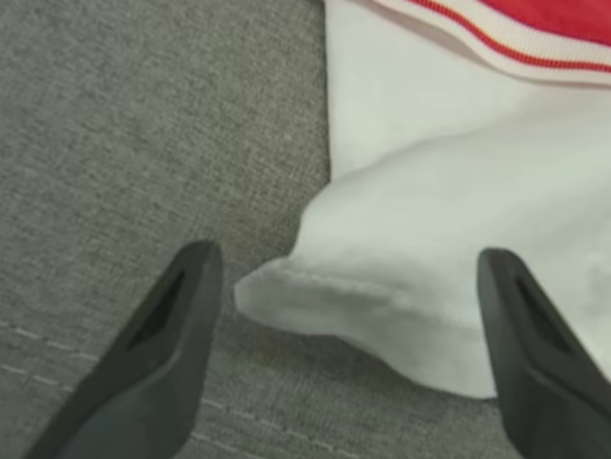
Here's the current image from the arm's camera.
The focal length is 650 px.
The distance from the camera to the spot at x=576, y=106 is 5.8 inches.
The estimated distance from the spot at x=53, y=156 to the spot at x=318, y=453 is 3.1 inches.
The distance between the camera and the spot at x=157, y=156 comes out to 5.0 inches.
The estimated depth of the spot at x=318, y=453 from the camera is 5.1 inches.
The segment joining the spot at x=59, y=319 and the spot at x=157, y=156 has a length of 1.4 inches.
